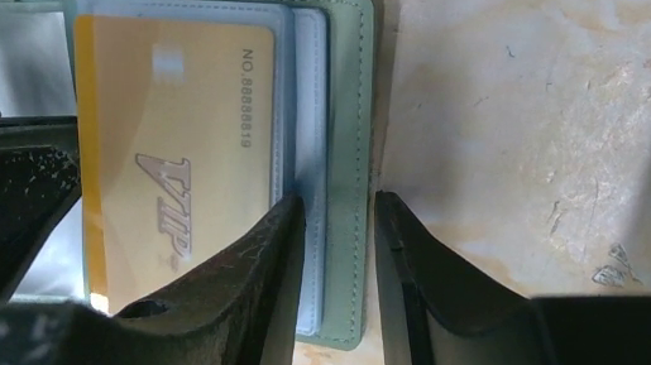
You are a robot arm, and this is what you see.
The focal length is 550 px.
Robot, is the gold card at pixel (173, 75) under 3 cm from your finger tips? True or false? False.
